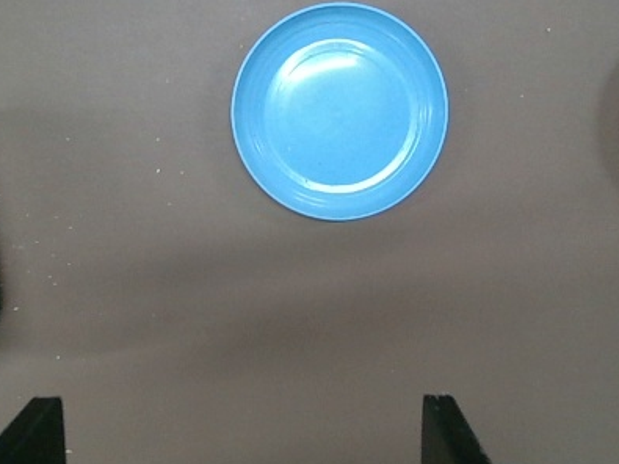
Would 1 m of travel straight ahead put the fingertips further forward than the blue plate at [339, 110]?
yes
Would the gripper be moving toward the blue plate at [339, 110] if it shifted to the right?
yes
